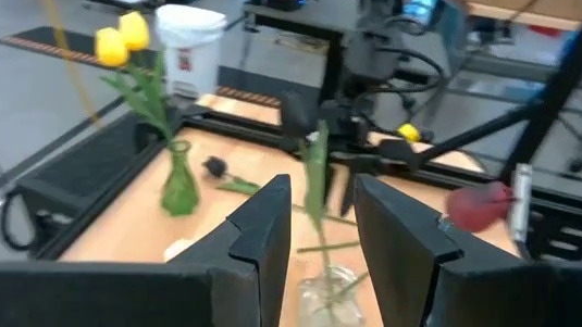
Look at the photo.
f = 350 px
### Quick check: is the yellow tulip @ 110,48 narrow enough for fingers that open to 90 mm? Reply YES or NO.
YES.

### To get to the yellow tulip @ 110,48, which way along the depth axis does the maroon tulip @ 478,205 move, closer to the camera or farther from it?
Farther.

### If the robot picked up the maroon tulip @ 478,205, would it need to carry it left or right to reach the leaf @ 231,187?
Left.

